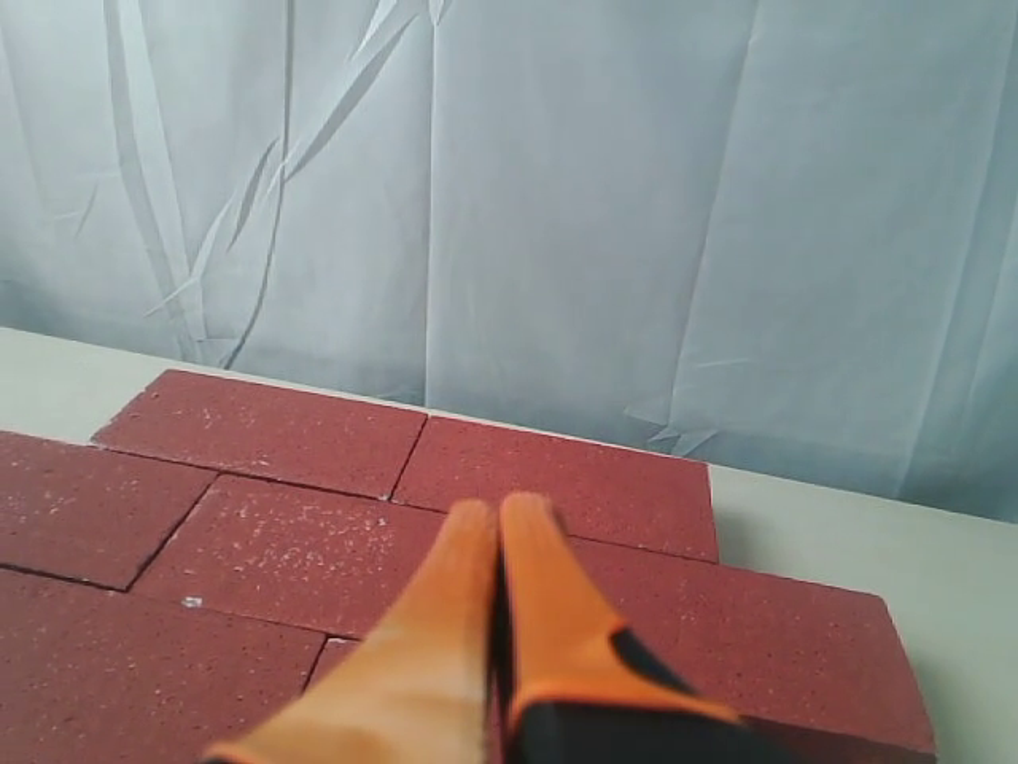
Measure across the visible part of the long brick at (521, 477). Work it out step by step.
Real size: about 23.3 cm
Opposite edges: (412, 457), (711, 512)
Size in the image = sqrt((711 - 412)^2 + (512 - 457)^2) = 304 px
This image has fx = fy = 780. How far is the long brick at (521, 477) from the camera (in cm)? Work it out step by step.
Depth = focal length * real size / size in the image = 780 * 23.3 / 304 = 59.8 cm
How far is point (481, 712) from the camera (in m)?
0.066
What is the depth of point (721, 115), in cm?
62.3
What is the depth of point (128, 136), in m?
0.746
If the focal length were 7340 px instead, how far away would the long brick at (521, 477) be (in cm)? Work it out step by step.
Depth = focal length * real size / size in the image = 7340 * 23.3 / 304 = 562.6 cm
